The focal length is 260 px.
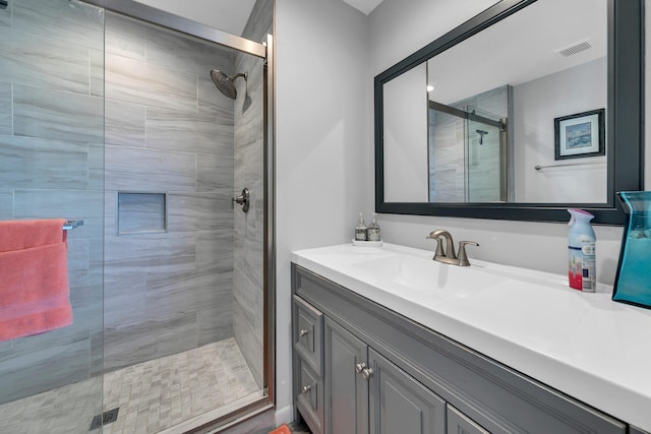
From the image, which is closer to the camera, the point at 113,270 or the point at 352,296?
the point at 352,296

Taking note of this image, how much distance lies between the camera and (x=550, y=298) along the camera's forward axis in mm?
718

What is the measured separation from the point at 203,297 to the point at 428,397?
184 cm

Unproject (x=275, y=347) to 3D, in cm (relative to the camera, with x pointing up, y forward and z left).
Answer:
(-66, 133, 26)

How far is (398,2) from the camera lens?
1.45 m

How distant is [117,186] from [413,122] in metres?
1.89

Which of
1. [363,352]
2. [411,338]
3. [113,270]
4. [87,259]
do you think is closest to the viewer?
[411,338]

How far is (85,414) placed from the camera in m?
1.05

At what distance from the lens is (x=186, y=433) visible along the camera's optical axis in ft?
3.84

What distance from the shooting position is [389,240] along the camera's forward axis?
1.56 m

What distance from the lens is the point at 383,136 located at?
1.58 metres

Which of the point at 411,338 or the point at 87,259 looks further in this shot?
the point at 87,259

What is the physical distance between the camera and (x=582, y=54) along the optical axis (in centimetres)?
83

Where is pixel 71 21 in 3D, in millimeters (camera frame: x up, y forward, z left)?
(778, 1046, 1011)

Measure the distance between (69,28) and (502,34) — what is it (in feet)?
5.62

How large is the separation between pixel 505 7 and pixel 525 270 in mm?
997

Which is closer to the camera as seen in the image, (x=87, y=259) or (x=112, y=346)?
(x=87, y=259)

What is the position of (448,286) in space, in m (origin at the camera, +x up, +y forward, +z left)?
(-0.28, 1.05, -0.49)

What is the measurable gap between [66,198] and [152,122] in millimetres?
1012

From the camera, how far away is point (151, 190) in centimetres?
183

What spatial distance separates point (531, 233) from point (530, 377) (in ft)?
2.13

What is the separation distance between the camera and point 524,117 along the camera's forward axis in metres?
0.96

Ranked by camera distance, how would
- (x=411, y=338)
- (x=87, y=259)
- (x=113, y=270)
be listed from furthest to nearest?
(x=113, y=270)
(x=87, y=259)
(x=411, y=338)
